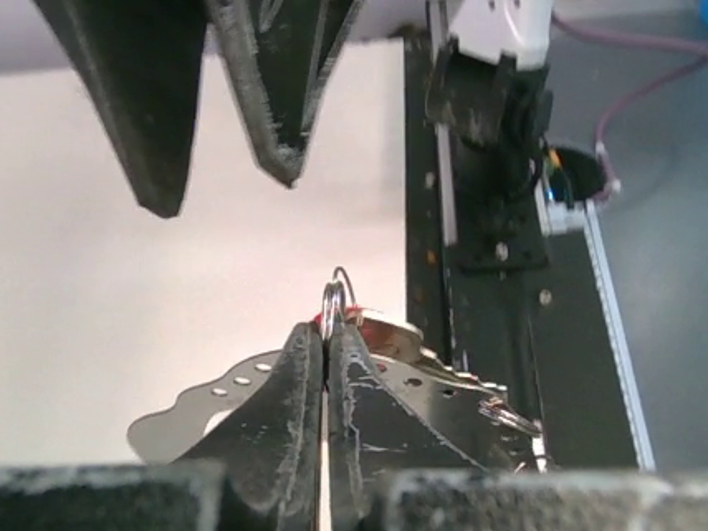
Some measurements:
What's the range from the camera to pixel (144,374) in m? Tell me briefly.
Answer: Roughly 0.570 m from the viewpoint.
How far is pixel (290,359) from pixel (507,210) in m? Tell me briefly.
Answer: Roughly 0.519 m.
How far is pixel (290,359) from me, looking through this camera in m? Answer in a sentence.
Answer: That's 0.120 m.
So which is further, pixel (425,48) or pixel (507,210)? Tell me briefly.
Answer: Pixel (425,48).
What is the distance between pixel (144,374) and pixel (250,184), measured point to point in m? Answer in a sentence.
Answer: It's about 0.219 m.
Quick one: pixel (464,80) nearer the lens than pixel (250,184)?
Answer: yes
